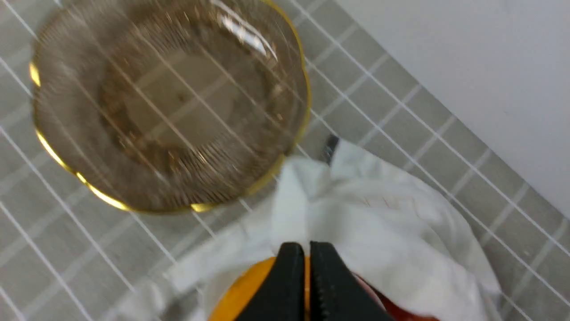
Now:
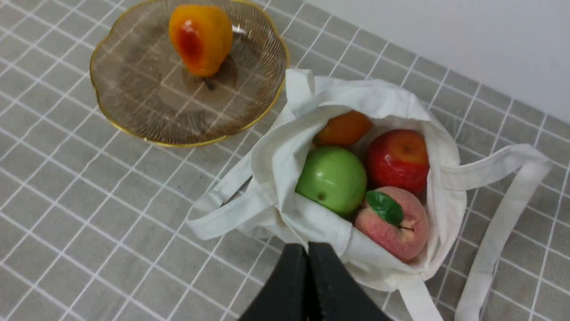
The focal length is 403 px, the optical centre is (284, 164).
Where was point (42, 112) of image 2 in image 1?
out of view
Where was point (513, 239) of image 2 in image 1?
out of view
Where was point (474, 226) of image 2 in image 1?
out of view
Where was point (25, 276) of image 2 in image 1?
out of view
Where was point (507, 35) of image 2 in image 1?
out of view
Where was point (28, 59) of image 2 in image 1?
out of view
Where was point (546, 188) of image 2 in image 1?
out of view
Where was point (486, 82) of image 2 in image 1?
out of view
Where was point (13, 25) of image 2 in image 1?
out of view
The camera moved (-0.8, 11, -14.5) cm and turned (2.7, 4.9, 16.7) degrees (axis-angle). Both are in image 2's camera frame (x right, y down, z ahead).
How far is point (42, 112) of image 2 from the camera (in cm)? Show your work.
Same point in image 1: out of view, so can't triangulate
Estimated depth ≈ 47.1 cm
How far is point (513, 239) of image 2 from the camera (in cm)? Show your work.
Same point in image 1: out of view, so can't triangulate
Estimated depth ≈ 47.1 cm
